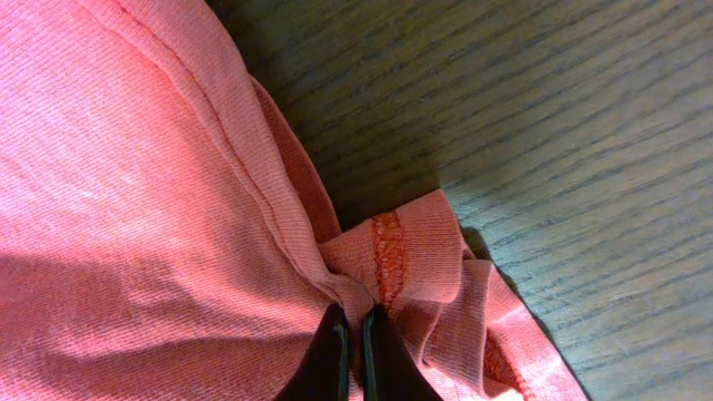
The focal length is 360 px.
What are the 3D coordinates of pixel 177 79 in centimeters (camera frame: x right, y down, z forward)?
(-3.9, -2.6, 7.9)

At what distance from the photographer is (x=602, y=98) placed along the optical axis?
0.250ft

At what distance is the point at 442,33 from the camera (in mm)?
74

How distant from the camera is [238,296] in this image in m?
0.10

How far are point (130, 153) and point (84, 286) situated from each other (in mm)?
44

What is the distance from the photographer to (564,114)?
0.08m

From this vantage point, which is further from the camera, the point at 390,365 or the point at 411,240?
the point at 411,240

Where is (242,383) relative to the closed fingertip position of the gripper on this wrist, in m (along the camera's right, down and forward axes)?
(-0.032, 0.019, 0.010)

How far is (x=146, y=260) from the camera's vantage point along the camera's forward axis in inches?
3.83

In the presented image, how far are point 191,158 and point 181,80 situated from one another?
0.02 m

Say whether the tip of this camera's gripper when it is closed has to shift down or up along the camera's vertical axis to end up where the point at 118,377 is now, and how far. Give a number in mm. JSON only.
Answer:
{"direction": "down", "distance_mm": 19}

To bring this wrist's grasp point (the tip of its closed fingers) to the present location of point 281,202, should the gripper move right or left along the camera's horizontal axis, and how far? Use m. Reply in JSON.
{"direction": "left", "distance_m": 0.017}

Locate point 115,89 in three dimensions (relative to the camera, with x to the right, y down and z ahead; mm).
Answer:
(-54, -25, 82)

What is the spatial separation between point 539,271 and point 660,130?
0.04 m

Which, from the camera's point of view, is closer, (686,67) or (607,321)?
(686,67)

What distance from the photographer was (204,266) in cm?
9.6

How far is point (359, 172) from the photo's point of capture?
86 mm

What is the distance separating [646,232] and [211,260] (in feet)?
0.36

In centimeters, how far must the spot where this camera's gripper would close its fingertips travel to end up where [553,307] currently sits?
5.4

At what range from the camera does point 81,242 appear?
9.6cm

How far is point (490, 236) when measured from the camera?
3.53 inches

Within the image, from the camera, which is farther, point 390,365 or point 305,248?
point 305,248

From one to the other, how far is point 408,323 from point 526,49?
0.229 ft

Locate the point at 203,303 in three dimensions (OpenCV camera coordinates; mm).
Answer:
(-42, 29, 100)
